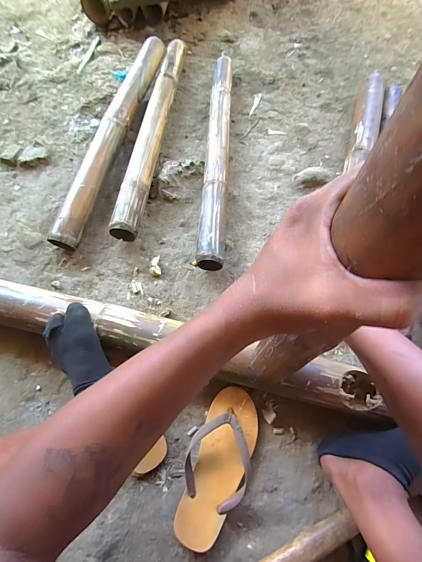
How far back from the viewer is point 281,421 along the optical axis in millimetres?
523

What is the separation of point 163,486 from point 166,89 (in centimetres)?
91.3

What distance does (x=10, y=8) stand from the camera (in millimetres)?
1038

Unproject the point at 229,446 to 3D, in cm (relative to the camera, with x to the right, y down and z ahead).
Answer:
(3.2, 28.6, 49.6)

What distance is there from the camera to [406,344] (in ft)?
0.981

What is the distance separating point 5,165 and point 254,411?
0.855 metres

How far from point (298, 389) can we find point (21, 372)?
515mm

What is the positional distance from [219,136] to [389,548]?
78.2cm

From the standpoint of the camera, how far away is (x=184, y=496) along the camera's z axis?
479 mm

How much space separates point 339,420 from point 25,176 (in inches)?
35.99

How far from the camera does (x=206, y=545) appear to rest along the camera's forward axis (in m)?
0.457

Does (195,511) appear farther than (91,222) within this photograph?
No

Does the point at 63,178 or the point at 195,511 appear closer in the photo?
the point at 195,511

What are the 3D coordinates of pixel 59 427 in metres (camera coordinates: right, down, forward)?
(-0.103, 0.100, 0.197)

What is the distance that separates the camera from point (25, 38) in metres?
0.973

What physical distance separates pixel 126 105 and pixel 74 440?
2.577ft

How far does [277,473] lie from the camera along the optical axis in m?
0.497

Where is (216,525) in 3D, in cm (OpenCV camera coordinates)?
(0.8, 39.3, 46.3)

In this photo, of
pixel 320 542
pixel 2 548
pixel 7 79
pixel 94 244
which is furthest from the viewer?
pixel 7 79

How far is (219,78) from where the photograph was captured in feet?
2.561

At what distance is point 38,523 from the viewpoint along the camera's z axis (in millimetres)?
180

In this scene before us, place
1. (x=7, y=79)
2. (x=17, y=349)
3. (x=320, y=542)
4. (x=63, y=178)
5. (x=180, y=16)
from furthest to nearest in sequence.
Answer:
1. (x=180, y=16)
2. (x=7, y=79)
3. (x=63, y=178)
4. (x=17, y=349)
5. (x=320, y=542)

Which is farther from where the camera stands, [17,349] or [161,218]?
[161,218]
